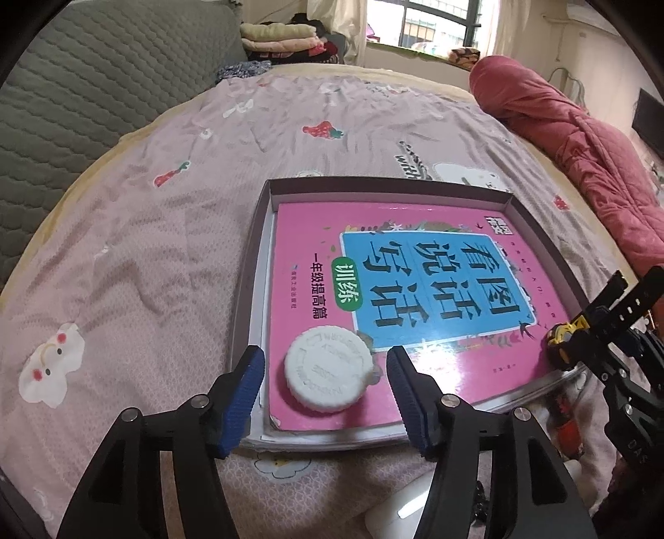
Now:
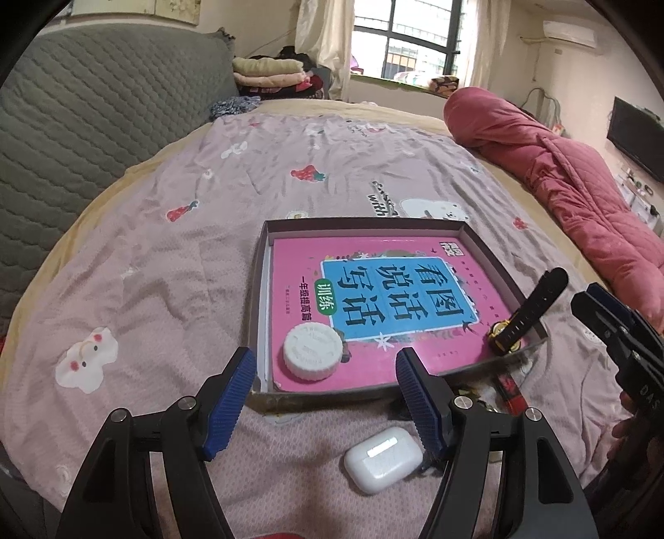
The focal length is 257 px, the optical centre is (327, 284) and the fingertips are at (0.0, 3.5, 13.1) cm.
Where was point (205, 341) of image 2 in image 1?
[182, 344]
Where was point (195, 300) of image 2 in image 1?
[172, 287]
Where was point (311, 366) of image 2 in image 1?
[325, 398]
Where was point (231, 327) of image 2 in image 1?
[216, 326]
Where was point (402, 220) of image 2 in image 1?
[440, 185]
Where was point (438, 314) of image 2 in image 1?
[492, 311]
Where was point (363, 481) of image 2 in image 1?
out of view
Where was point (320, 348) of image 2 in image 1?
[339, 369]
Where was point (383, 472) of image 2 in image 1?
out of view
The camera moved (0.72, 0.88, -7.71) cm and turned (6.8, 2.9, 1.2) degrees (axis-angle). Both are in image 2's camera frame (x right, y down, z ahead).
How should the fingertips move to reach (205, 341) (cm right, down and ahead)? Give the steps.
In image 1: (182, 344)
Lens distortion: too large to triangulate
Depth ~ 22.1 cm
Right of the camera ~ -11.7 cm
Down from the camera ~ 5.4 cm
Offset = (right, down, depth) - fingertips = (-11.7, 5.4, 22.1) - (0.0, 3.5, 13.1) = (-11.7, 1.9, 9.0) cm
Between the fingers? no
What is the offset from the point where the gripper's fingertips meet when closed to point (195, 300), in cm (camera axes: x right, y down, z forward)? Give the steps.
In image 1: (172, 287)
Lens distortion: too large to triangulate
Depth ~ 25.2 cm
Right of the camera ~ -14.4 cm
Down from the camera ~ 1.8 cm
Offset = (right, down, depth) - fingertips = (-14.4, 1.8, 25.2) - (0.0, 3.5, 13.1) = (-14.4, -1.7, 12.1) cm
Between the fingers? no
